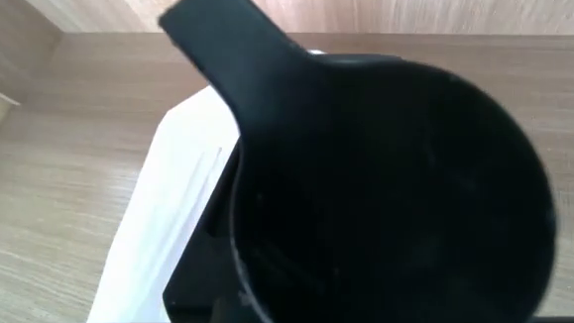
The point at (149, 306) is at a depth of 223 millimeters.
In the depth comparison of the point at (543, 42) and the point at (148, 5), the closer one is the point at (543, 42).
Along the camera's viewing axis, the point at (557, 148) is 291 millimeters out.
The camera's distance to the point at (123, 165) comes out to 396 millimeters.
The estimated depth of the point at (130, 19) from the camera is 463 millimeters.
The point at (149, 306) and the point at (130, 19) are 412 millimeters apart.
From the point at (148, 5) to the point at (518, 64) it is 452 millimeters.
